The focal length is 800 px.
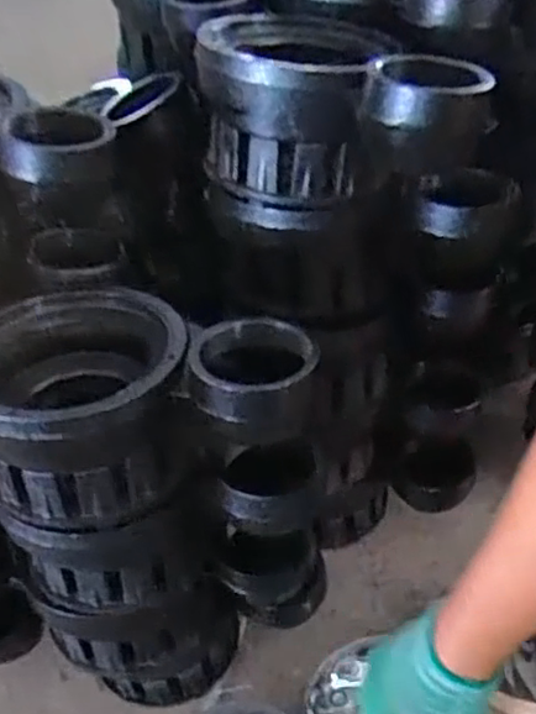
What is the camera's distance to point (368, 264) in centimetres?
62.1

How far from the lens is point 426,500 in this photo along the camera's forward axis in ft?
2.34

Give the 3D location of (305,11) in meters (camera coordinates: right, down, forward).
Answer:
(0.028, -0.248, 0.627)

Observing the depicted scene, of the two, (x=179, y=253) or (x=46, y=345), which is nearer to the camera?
(x=46, y=345)

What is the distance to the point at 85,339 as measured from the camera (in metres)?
0.55

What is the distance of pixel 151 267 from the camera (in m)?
0.67

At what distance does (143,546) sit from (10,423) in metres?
0.16

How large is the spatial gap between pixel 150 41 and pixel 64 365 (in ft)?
1.11

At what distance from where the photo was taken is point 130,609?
54.3 centimetres

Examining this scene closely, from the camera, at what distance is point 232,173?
23.37 inches

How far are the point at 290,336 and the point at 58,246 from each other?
0.22 metres

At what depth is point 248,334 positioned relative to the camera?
494 millimetres

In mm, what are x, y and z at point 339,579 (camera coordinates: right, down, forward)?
(67, 211, 730)

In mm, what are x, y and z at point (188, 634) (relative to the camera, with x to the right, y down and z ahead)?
(-62, 216, 597)

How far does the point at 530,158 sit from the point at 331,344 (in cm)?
25.6

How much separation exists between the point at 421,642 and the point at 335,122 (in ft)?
1.10

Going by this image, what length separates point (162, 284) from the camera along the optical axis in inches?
26.76

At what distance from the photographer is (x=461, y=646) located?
0.44m

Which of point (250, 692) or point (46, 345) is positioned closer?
point (46, 345)

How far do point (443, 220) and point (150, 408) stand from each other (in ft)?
0.81
